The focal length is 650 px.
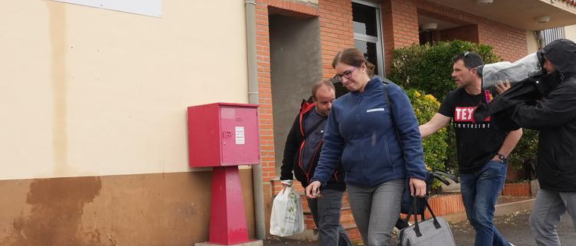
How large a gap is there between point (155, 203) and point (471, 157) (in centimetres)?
357

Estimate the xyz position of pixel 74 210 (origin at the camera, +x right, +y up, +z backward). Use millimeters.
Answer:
(-2134, -872, -6469)

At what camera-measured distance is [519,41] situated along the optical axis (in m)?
15.1

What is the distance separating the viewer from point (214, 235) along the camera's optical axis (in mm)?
7526

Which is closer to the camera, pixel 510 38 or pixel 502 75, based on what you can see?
pixel 502 75

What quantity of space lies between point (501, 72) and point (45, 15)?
4.33m

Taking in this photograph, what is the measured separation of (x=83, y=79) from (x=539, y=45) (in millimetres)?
12537

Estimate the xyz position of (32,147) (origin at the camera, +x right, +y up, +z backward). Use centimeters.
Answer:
(-248, -24, -622)

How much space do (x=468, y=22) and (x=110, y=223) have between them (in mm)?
9135

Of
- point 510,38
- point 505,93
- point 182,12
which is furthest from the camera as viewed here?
point 510,38

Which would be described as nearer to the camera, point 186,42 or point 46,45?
point 46,45

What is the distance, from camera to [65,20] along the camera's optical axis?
21.4 ft

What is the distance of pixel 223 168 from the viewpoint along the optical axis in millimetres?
7537

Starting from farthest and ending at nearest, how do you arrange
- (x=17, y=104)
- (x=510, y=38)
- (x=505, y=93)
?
(x=510, y=38) → (x=17, y=104) → (x=505, y=93)

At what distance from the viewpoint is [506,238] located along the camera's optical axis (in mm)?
7980

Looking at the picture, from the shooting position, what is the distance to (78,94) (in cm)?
659

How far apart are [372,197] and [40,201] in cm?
356

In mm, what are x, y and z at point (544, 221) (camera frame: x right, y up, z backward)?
(1746, -668, -4635)

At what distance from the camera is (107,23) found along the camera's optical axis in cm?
688

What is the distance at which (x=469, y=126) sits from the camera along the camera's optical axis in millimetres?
5120

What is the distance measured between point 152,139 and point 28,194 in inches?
60.8

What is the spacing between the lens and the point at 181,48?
7661mm

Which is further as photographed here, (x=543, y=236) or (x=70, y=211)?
(x=70, y=211)
